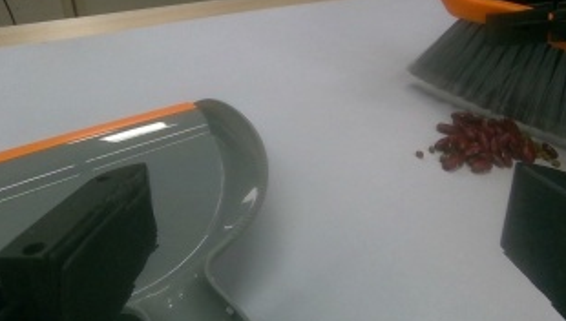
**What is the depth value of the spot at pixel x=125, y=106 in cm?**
Roughly 27.6 centimetres from the viewpoint.

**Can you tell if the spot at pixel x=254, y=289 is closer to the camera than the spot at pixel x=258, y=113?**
Yes.

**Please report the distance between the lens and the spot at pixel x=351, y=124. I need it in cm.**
I'd estimate 29.0 centimetres.

